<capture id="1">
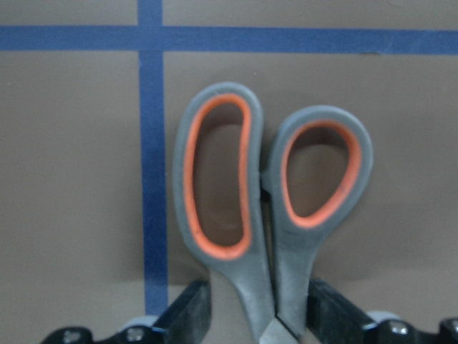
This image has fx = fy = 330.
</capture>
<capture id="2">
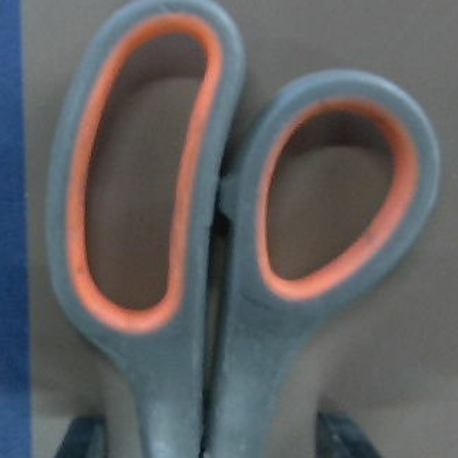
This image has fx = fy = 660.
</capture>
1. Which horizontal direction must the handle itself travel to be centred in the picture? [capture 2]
right
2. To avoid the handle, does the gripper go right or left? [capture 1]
left
